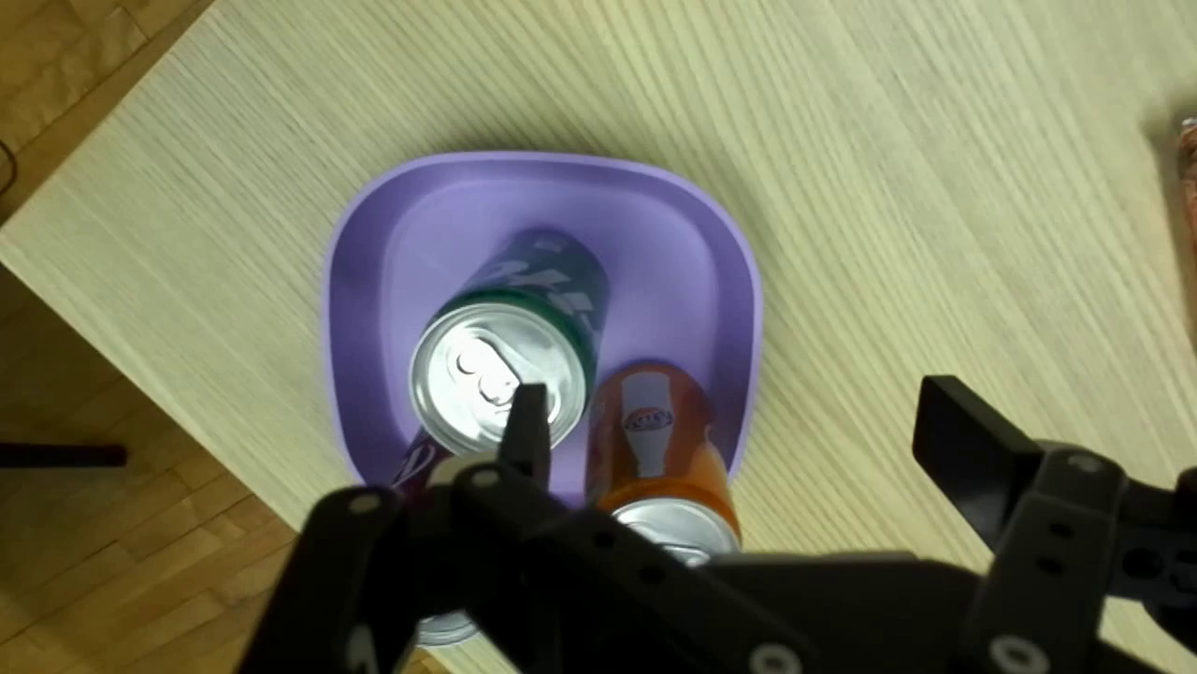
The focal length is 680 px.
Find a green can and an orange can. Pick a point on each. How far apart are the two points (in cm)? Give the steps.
Green can: pixel (512, 335), depth ≈ 19.8 cm
Orange can: pixel (655, 461), depth ≈ 23.9 cm
Difference in the image plane ≈ 6.3 cm
Depth difference = 23.9 - 19.8 = 4.1 cm
Straight-line distance = sqrt(difference in the image plane^2 + depth difference^2) = sqrt(6.3^2 + 4.1^2) = 7.5 cm
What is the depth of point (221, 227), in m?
0.306
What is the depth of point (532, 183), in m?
0.289
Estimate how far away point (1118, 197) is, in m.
0.286
